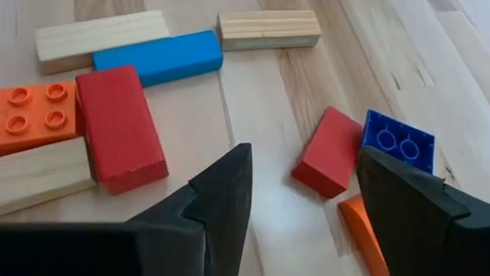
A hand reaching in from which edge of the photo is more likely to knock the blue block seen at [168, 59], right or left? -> Left.
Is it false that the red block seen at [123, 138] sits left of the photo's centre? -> No.
